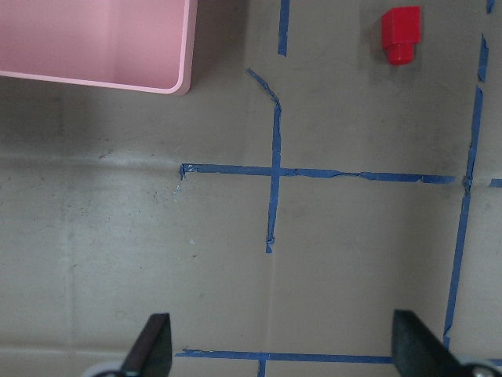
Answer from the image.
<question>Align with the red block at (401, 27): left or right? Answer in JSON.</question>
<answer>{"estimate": "right"}</answer>
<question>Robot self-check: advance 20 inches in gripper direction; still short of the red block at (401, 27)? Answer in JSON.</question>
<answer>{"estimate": false}</answer>
